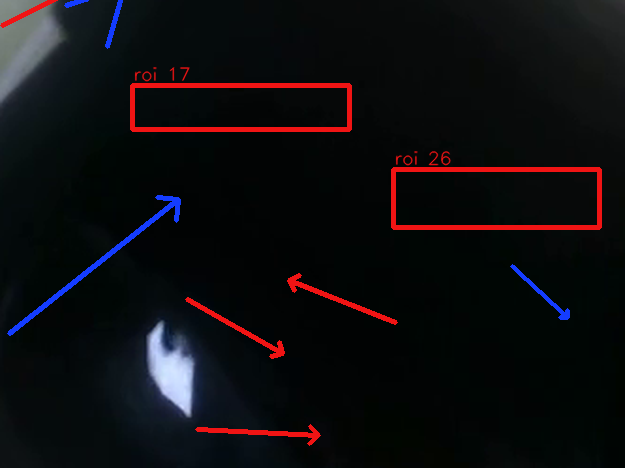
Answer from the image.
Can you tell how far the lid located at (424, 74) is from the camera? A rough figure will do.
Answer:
Estimated at 0.21 meters.
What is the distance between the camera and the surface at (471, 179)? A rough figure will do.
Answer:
Depth: 0.20 meters.
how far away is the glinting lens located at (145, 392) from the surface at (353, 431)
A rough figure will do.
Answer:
Roughly 0.04 meters in a straight line.
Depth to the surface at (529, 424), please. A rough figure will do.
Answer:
About 0.19 meters from the camera.
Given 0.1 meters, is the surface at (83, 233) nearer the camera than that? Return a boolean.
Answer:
False
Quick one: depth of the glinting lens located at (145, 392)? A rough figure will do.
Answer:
That's 0.20 meters.
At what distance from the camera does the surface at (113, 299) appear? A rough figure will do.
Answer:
It's 0.21 meters away.
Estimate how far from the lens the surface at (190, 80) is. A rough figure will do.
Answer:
0.21 meters from the camera.
